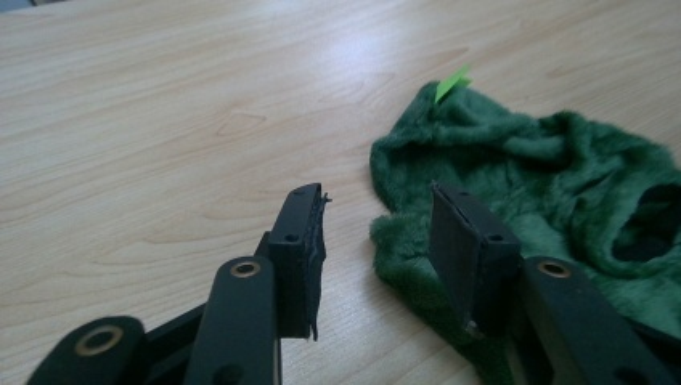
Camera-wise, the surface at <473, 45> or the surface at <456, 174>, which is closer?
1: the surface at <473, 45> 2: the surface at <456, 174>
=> 2
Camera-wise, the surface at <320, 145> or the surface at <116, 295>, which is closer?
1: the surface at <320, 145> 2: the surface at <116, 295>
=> 2
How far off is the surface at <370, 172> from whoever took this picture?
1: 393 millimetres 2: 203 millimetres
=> 2
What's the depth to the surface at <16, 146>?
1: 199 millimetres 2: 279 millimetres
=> 1
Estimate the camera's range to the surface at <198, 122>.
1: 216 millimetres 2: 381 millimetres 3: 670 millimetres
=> 1
